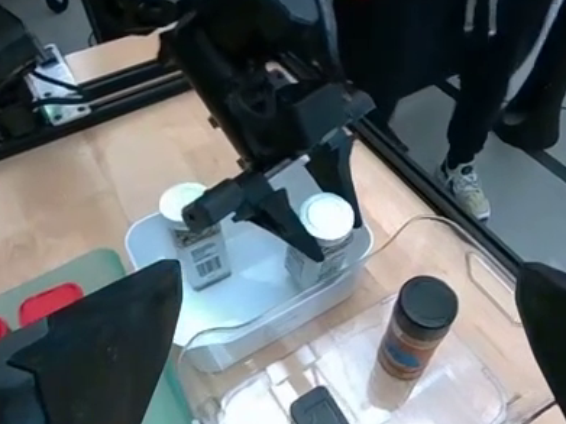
Tell me the distance from the viewpoint to pixel (249, 418).
About 40.5 centimetres from the camera.
From where the camera is, is pixel (164, 120) the more distant one compared to the lid near (329, 219)? Answer yes or no.
Yes.
Depth to pixel (213, 149), please.
Depth: 60.8 centimetres.
depth of pixel (547, 313)
Estimated at 9.2 centimetres.
From where this photo was taken, how far away is pixel (317, 112)?
Approximately 31.8 centimetres.
Is pixel (563, 255) nearer than 300 centimetres to the camera or not? Answer yes or no.
Yes.
the depth at pixel (246, 262)?
I'd estimate 49.8 centimetres.
Q: distance between the lid near (329, 219) and pixel (246, 262)?
approx 13.6 centimetres
